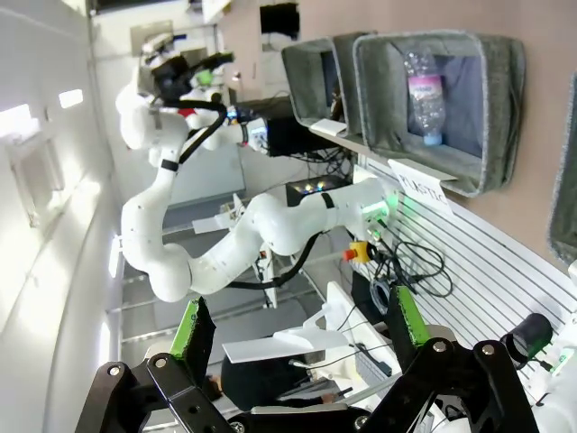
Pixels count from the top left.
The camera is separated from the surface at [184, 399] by 8.0cm.
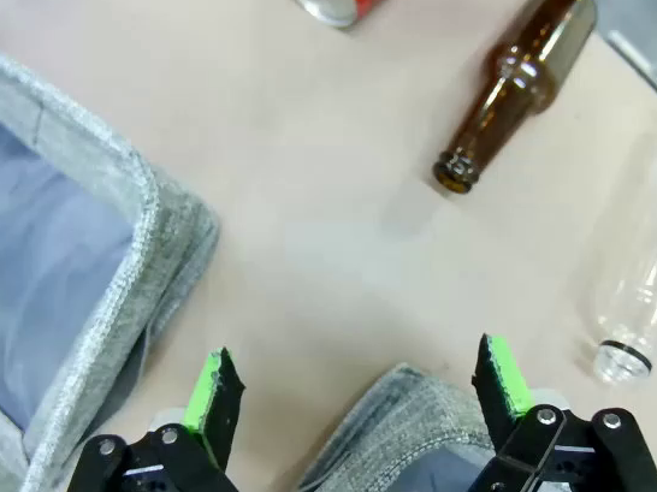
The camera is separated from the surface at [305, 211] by 25.2cm.
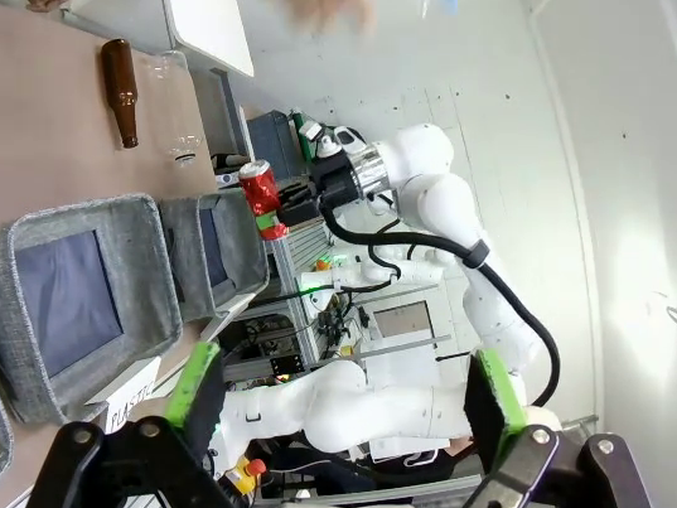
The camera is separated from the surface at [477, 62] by 341.3cm.
